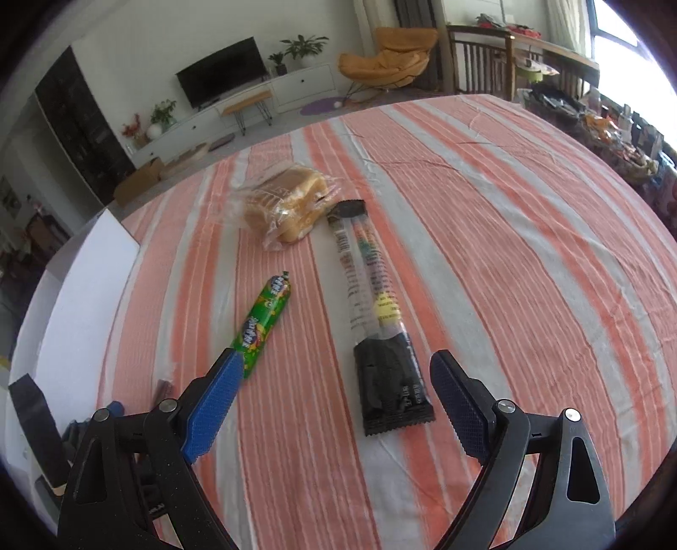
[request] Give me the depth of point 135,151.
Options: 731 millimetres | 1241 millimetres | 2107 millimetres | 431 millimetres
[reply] 2107 millimetres
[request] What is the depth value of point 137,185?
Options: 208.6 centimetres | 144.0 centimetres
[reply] 208.6 centimetres
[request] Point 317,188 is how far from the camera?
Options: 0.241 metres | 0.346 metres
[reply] 0.241 metres
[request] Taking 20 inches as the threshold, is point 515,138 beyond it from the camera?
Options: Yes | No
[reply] No
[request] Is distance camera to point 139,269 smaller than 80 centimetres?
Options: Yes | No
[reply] Yes
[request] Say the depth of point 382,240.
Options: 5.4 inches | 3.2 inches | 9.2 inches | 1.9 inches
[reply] 9.2 inches
